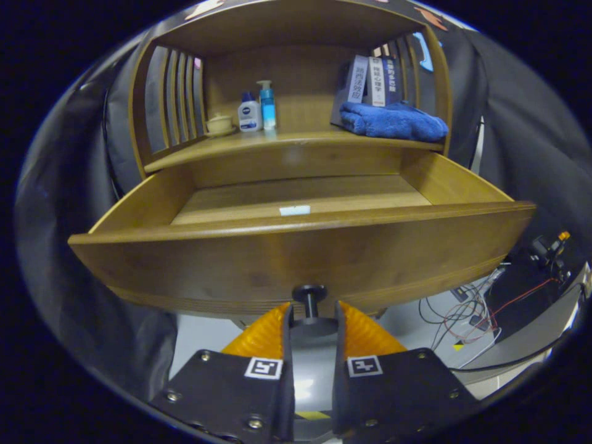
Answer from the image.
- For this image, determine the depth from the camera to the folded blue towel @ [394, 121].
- 254 mm
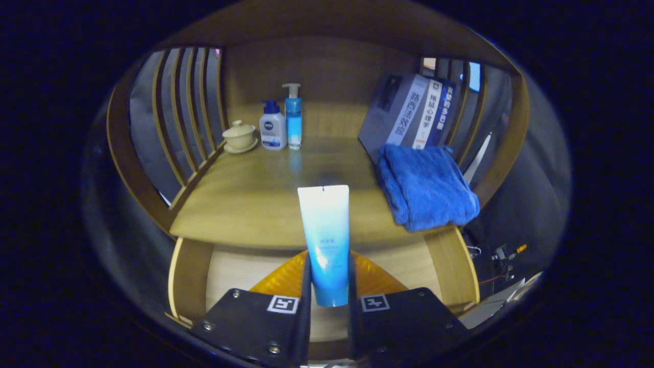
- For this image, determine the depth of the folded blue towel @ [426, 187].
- 221 mm
